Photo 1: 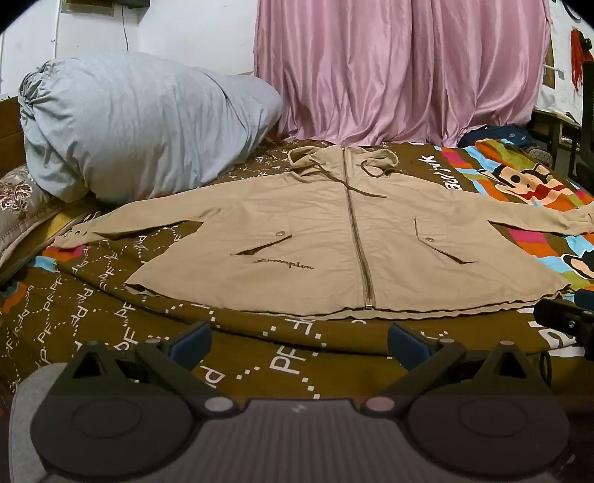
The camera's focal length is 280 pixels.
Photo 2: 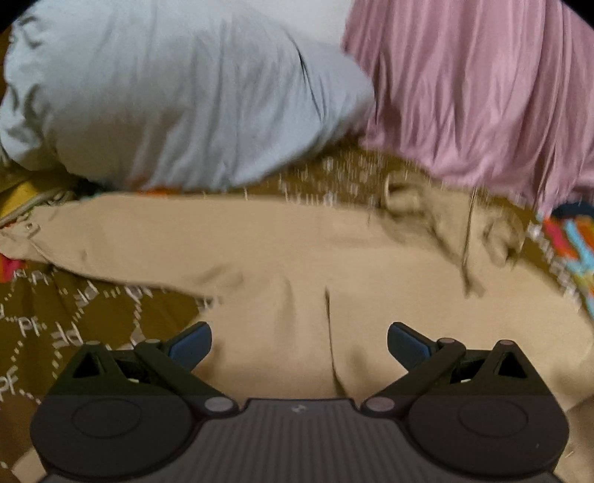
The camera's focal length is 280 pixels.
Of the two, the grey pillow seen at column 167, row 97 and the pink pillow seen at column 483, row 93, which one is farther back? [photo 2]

The pink pillow

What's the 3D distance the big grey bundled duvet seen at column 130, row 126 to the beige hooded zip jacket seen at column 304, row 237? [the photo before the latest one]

Roughly 53.3 centimetres

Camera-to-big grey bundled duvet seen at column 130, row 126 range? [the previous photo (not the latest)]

Roughly 54.3 centimetres

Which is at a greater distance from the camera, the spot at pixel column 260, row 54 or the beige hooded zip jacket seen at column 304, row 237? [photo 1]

The spot at pixel column 260, row 54

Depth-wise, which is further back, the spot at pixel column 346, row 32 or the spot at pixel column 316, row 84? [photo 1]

The spot at pixel column 316, row 84

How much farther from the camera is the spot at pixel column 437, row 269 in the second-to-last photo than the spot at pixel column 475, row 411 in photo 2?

29.9 centimetres

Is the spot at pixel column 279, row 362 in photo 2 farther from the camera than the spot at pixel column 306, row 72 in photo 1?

No

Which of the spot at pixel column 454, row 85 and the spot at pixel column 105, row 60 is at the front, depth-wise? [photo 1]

The spot at pixel column 105, row 60

